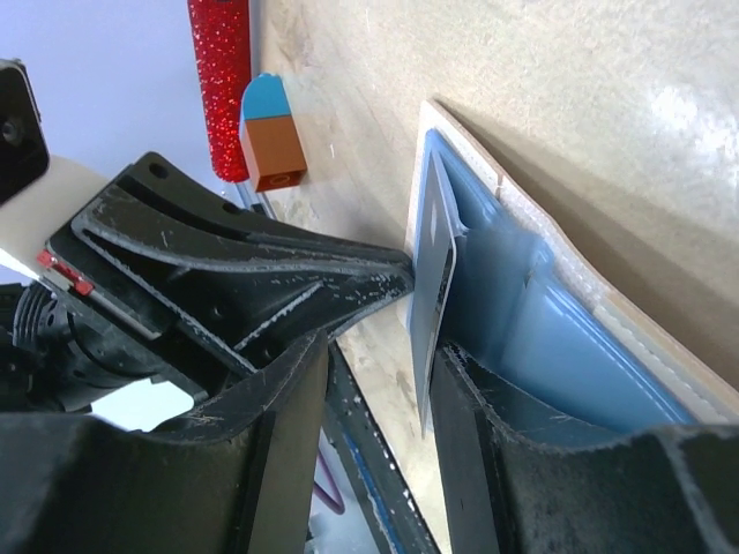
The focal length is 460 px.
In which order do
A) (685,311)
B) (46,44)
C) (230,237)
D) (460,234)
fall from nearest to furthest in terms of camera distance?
(685,311) → (460,234) → (230,237) → (46,44)

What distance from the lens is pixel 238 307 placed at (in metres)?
0.189

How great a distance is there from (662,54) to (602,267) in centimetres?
4.6

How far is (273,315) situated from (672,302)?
0.143m

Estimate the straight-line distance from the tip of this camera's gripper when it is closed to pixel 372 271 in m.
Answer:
0.035

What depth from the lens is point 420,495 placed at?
0.845 ft

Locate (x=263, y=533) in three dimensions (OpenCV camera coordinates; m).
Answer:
(-0.019, 0.041, 0.075)

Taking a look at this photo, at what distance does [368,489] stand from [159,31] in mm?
483

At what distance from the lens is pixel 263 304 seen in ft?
0.614

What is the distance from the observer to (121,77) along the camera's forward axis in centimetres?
47.9

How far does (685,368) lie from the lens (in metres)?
0.085

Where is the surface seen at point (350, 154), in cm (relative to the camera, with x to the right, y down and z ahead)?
(-1.4, -6.5, 22.7)

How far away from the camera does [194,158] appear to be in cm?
59.0

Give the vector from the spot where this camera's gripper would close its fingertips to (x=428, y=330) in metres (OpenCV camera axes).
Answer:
(0.018, -0.003, 0.001)

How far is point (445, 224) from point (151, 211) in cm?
11.2

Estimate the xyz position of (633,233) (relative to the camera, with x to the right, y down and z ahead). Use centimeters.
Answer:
(5.6, -1.1, 9.8)

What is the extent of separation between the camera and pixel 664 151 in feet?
0.288

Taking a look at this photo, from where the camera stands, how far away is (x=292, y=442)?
95 millimetres

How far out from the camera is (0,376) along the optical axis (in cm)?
18.7

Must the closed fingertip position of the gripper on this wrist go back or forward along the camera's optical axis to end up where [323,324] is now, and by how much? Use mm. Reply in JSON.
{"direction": "forward", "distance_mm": 43}

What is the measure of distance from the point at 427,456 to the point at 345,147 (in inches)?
6.44

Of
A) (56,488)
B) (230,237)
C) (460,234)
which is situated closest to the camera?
(56,488)

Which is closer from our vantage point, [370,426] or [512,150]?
[512,150]

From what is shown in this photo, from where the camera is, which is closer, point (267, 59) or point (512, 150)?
point (512, 150)

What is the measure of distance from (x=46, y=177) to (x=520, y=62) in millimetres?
176

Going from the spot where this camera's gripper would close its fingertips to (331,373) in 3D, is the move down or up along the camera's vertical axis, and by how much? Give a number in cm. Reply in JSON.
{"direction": "down", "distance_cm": 5.2}
